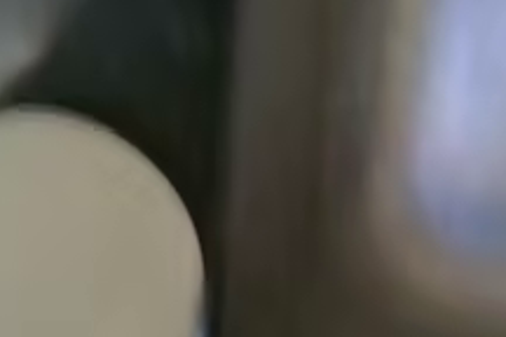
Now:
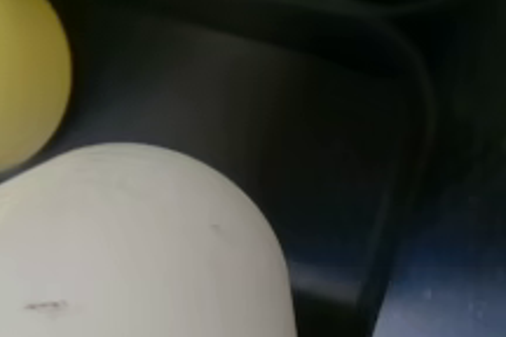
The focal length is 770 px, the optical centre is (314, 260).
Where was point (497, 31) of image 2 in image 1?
out of view
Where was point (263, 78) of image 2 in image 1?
out of view
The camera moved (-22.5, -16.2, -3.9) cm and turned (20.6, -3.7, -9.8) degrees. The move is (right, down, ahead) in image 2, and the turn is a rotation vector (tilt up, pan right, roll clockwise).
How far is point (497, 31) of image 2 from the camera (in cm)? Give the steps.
In image 1: out of view, so can't triangulate
Estimated depth ~ 17.7 cm
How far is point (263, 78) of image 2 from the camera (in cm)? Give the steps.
In image 1: out of view, so can't triangulate
Estimated depth ~ 19.4 cm
